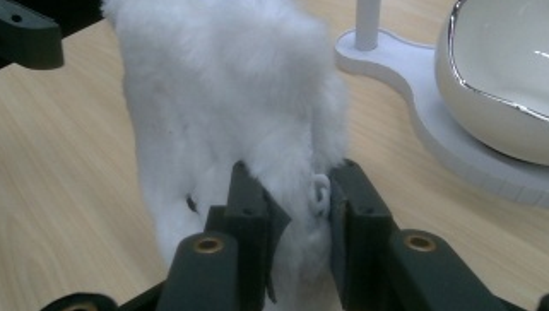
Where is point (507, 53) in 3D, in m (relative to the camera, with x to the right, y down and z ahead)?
(0.157, -0.069, 0.258)

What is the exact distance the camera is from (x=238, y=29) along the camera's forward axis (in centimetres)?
8.7

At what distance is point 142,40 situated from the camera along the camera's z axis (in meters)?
0.117

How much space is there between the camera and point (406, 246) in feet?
0.231

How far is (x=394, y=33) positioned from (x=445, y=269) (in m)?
0.357

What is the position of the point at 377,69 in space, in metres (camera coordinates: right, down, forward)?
(0.089, -0.075, 0.327)

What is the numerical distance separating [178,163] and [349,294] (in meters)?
0.085

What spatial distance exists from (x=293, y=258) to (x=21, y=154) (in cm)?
32.5

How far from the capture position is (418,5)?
1.340ft

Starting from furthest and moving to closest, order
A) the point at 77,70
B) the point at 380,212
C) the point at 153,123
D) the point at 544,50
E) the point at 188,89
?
the point at 77,70 → the point at 544,50 → the point at 153,123 → the point at 188,89 → the point at 380,212

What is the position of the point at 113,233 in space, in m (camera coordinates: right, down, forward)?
(-0.112, 0.054, 0.252)

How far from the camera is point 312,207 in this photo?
0.088 meters

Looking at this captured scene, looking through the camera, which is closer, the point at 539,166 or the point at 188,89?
the point at 188,89

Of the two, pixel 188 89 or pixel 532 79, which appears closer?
pixel 188 89

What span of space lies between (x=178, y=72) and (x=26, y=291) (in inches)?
8.33

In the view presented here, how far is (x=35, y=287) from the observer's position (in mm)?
230

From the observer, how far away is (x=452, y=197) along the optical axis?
0.243 m

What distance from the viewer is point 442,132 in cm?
26.2

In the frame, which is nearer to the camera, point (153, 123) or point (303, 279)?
point (303, 279)

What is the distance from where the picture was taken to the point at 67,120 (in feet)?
1.120

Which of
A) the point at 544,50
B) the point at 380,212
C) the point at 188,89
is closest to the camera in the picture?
the point at 380,212

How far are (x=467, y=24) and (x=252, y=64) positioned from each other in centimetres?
20.2

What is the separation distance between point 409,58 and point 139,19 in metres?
0.265
